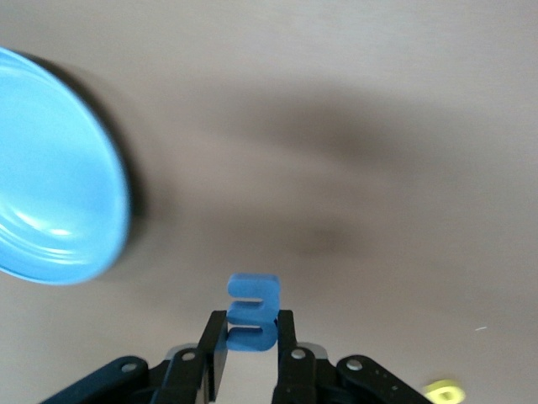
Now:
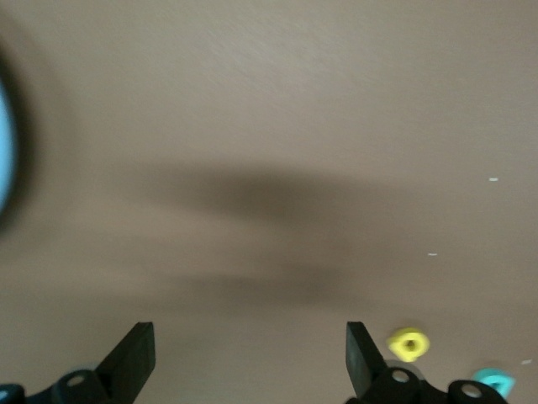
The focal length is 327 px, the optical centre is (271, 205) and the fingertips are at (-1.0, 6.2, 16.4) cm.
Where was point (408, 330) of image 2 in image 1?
[446, 383]
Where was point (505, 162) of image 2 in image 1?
out of view
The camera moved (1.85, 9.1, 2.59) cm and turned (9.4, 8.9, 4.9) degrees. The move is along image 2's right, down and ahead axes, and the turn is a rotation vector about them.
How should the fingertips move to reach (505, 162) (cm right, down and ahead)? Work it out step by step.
Same point in image 1: out of view, so can't triangulate
Depth ≈ 22.9 cm
Right of the camera ≈ 16.6 cm
Down from the camera ≈ -3.1 cm
From the fingertips = (right, down, depth) - fingertips = (16.6, -3.1, 22.9) - (-1.0, 6.2, 16.4) = (17.6, -9.3, 6.5) cm
Is that point where the fingertips would close? no
